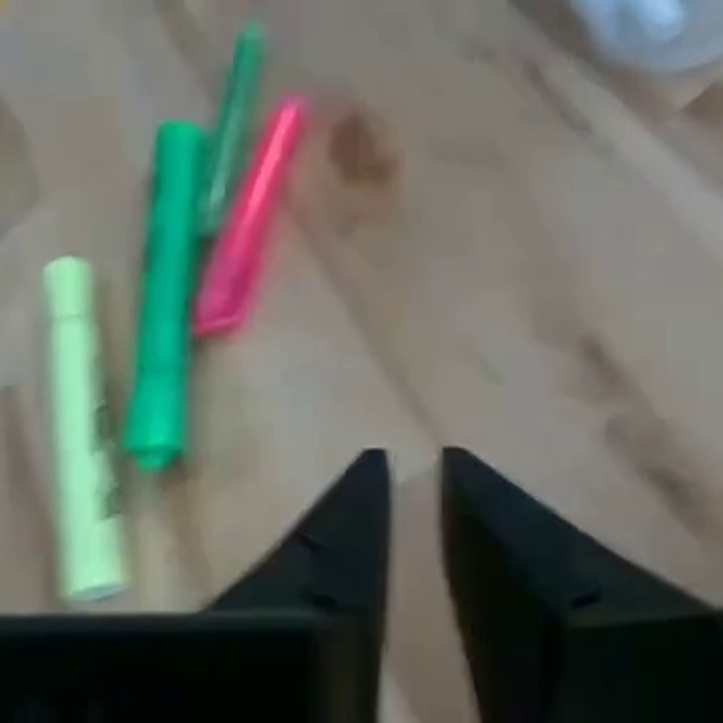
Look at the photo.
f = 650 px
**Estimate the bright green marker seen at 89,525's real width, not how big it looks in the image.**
~17 millimetres

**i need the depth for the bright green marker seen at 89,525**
~191 millimetres

